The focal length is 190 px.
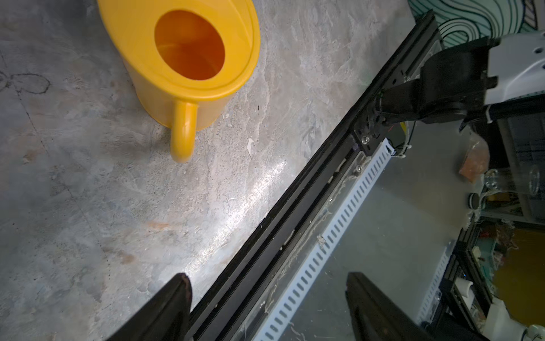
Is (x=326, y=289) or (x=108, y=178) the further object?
(x=326, y=289)

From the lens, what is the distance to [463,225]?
0.55 metres

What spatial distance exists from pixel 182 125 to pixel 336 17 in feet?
1.14

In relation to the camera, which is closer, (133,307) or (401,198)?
(133,307)

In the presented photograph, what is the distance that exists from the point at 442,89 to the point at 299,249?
0.943ft

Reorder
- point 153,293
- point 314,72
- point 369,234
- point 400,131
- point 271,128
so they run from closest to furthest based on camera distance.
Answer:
1. point 153,293
2. point 271,128
3. point 314,72
4. point 369,234
5. point 400,131

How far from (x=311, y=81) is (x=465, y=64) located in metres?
0.19

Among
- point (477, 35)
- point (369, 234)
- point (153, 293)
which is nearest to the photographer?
point (153, 293)

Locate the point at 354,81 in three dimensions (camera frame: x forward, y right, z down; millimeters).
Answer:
(351, 156, -156)

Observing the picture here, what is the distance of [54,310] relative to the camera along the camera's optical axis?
7.06 inches

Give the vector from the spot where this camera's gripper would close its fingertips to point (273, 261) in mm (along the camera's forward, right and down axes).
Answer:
(189, 6, 74)

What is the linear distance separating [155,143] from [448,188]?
67.5cm

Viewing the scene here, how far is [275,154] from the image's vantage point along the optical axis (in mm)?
282

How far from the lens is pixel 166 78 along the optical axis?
0.12 meters

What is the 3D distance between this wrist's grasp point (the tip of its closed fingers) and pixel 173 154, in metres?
0.11

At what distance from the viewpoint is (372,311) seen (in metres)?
0.07

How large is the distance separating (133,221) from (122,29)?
17.3 centimetres

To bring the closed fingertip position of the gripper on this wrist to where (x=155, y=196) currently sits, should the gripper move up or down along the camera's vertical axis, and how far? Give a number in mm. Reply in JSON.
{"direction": "up", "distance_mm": 25}

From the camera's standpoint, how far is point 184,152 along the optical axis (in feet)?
0.46

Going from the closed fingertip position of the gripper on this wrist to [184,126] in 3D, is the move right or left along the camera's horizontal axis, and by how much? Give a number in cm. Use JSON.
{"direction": "left", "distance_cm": 5.9}

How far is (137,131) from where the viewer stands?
20.7cm

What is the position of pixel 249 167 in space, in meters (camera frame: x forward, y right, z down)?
(0.264, -0.027, -0.006)

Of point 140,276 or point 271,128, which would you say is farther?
point 271,128

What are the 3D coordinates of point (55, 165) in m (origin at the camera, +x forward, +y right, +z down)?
(0.179, -0.202, -0.007)

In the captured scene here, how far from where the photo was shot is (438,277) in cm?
49.2

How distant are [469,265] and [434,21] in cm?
61.4

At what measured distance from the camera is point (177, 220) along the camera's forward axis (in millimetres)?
226
